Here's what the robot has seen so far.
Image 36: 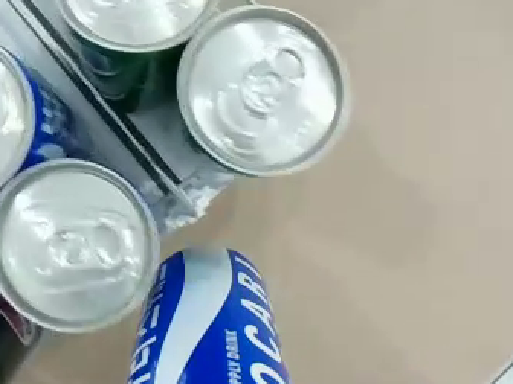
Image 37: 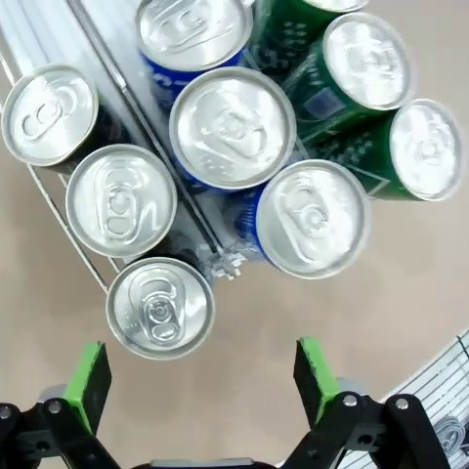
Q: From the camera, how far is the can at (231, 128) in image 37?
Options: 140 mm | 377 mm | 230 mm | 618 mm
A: 140 mm
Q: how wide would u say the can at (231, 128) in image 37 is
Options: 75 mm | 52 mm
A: 52 mm
